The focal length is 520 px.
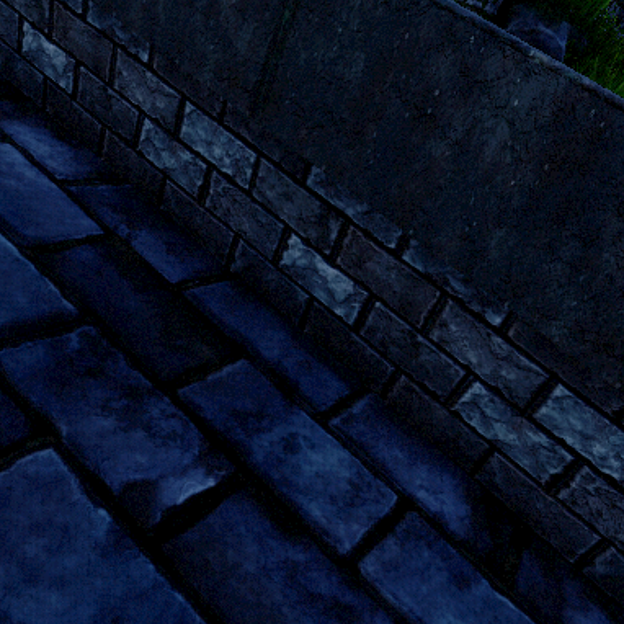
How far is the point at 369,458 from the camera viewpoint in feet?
4.82

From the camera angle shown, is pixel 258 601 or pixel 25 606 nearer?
pixel 25 606

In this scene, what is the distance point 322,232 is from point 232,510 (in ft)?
2.80

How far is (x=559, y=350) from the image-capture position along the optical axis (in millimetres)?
1261

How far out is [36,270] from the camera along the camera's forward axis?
161cm

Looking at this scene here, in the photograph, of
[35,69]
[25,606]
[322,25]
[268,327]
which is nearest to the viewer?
[25,606]

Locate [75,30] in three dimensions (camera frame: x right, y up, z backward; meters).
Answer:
(-0.85, 1.04, -2.15)

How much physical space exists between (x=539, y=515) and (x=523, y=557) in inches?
5.1

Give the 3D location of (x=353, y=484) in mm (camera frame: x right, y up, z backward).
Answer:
(115, -454, -1349)

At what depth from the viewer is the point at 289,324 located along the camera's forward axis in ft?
5.95

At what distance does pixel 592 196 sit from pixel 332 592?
3.49ft

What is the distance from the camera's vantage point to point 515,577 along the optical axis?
1305 mm

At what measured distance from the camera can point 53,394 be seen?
1.30 m

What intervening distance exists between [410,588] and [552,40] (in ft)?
26.3

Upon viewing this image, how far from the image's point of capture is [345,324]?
5.55 feet

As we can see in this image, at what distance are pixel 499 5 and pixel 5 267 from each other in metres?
8.03

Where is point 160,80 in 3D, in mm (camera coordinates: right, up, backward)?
(-497, 786, -1935)

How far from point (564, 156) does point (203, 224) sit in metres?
1.28

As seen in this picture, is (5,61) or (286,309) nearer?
(286,309)

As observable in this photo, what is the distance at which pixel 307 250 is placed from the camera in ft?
5.62

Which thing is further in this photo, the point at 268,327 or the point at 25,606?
the point at 268,327

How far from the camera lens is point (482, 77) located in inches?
48.1

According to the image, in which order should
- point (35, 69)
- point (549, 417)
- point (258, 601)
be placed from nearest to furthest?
point (258, 601)
point (549, 417)
point (35, 69)
